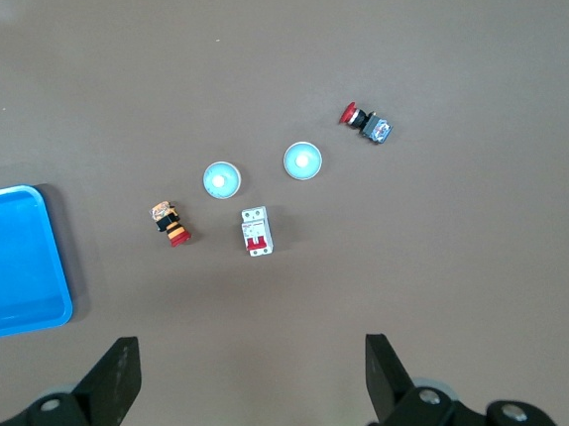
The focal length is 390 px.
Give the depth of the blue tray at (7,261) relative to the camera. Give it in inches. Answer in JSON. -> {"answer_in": 28.0}
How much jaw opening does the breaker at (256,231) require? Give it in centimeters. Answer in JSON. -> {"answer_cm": 4.3}
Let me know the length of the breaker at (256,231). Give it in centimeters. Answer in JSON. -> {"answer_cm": 7.8}
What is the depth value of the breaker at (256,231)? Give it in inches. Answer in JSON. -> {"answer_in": 24.2}
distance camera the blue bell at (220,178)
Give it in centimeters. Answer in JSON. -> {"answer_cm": 63.8}
